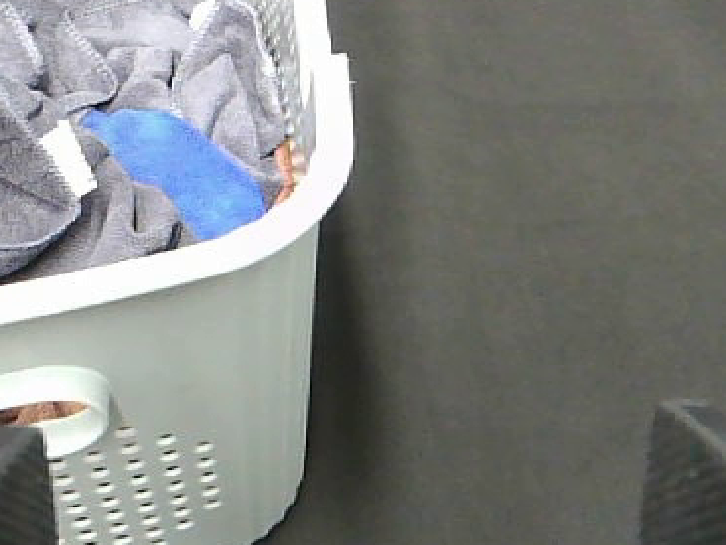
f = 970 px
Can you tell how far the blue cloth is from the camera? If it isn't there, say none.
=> I'd estimate 42 centimetres.
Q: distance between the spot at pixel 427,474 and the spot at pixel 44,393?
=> Around 20 centimetres, point to point.
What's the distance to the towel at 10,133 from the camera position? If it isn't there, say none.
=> The towel at 10,133 sits about 34 centimetres away.
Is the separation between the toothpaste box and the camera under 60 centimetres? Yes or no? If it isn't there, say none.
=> none
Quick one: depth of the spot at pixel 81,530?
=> About 31 centimetres.
